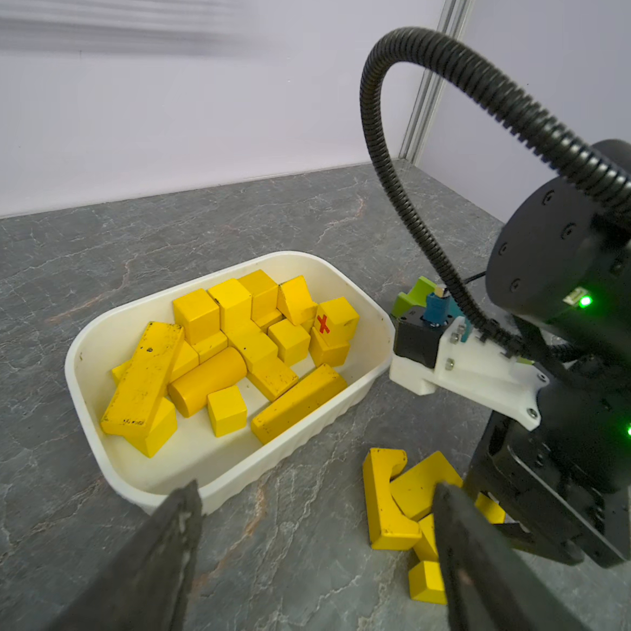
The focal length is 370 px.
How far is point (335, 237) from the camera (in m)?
0.548
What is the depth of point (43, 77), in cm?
43.1
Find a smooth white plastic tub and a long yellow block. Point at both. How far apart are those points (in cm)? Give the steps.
Smooth white plastic tub: pixel (163, 476), depth ≈ 27.2 cm
Long yellow block: pixel (127, 419), depth ≈ 25.0 cm
Difference in the image plane ≈ 4.9 cm
Depth difference = 27.2 - 25.0 = 2.2 cm
Straight-line distance = sqrt(difference in the image plane^2 + depth difference^2) = sqrt(4.9^2 + 2.2^2) = 5.4 cm
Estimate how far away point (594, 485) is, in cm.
17.4
